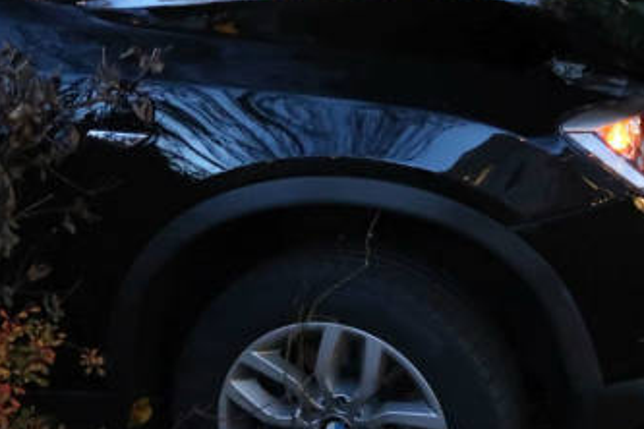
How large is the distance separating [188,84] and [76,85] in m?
0.26

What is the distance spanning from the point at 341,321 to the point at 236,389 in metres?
0.33

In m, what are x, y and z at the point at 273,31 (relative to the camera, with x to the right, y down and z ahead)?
(-0.12, -0.44, 2.72)

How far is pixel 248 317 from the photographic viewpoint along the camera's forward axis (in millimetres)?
2627

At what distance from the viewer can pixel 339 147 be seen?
8.15ft

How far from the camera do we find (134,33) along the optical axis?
107 inches

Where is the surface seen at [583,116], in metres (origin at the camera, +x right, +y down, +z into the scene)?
(0.59, -0.22, 2.49)

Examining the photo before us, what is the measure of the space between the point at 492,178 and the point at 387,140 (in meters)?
0.25

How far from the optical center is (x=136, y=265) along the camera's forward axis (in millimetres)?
2669

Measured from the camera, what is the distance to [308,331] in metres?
2.59

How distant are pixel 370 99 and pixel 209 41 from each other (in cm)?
45

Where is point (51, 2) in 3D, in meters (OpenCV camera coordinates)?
(-0.67, -0.53, 2.84)

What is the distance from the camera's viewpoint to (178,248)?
103 inches

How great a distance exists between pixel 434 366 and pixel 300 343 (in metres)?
0.32

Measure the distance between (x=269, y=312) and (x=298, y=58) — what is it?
595mm

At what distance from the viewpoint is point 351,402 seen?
2.61 meters

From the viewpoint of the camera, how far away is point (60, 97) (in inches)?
102

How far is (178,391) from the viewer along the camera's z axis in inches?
109
